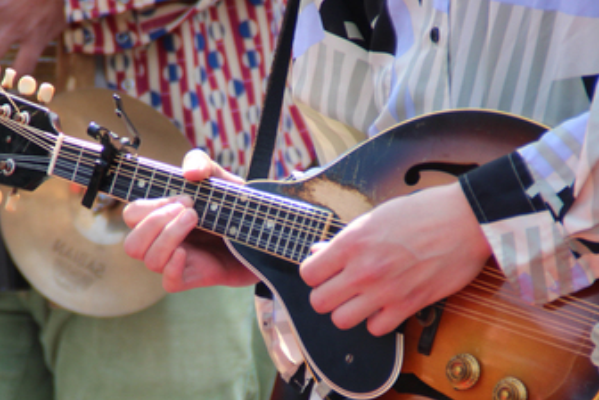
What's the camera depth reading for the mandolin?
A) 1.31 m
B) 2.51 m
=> A) 1.31 m
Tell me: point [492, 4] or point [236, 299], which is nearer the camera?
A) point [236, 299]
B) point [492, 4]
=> B) point [492, 4]
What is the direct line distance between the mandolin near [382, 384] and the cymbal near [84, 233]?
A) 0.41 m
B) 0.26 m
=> A) 0.41 m
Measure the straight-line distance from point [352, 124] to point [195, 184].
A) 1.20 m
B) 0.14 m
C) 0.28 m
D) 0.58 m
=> B) 0.14 m
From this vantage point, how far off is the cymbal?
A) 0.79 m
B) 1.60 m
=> B) 1.60 m
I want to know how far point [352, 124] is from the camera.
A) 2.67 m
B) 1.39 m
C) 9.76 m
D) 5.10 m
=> B) 1.39 m
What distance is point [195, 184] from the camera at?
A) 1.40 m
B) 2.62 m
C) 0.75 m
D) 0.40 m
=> A) 1.40 m
